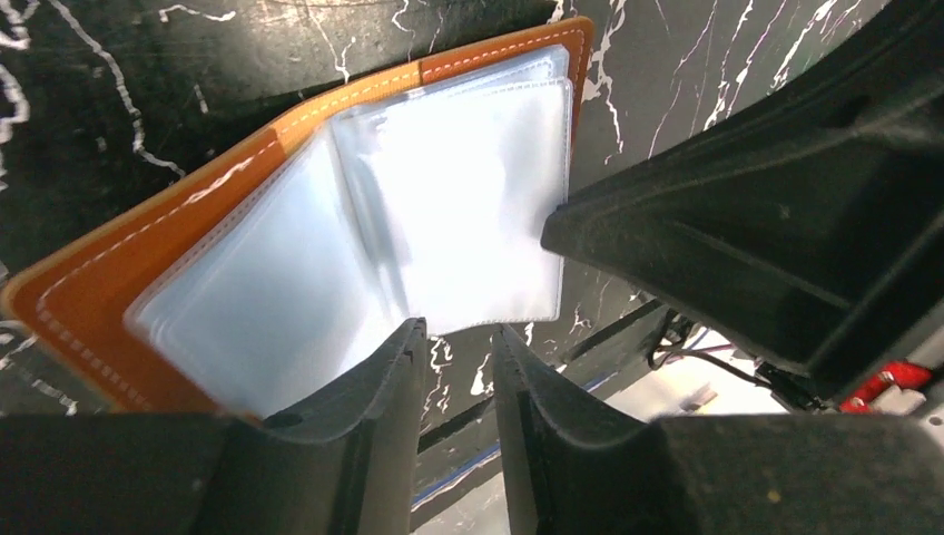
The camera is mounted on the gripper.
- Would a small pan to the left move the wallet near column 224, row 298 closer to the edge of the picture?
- no
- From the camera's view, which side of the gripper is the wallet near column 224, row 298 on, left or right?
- left
